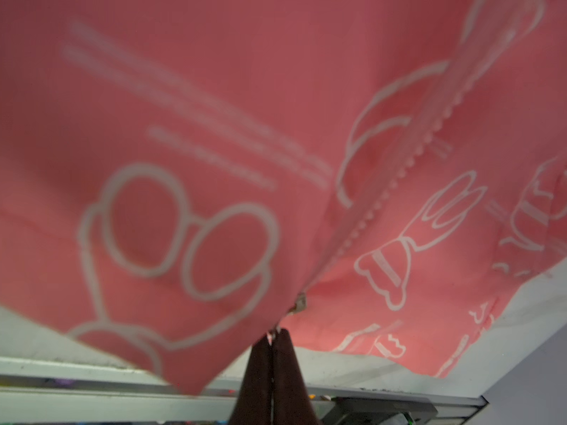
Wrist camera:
Q1. How much extra depth does the spot at (393, 283) have over the spot at (56, 354) in cm?
A1. 5.5

Q2. Next: the spot at (62, 402) or the spot at (331, 346), which is closer to the camera?
A2. spot at (62, 402)

Q3. If I drew a straight line from the spot at (548, 378) to the spot at (472, 408), how long would it be in cm?
A3. 12.0

Q4. Where along the depth axis is the spot at (227, 412), counting from the camera in cm?
A4. 15.4

Q5. Please tell me the depth of the spot at (472, 408) as seen from the camera. Give it in cm.
A5. 41.7

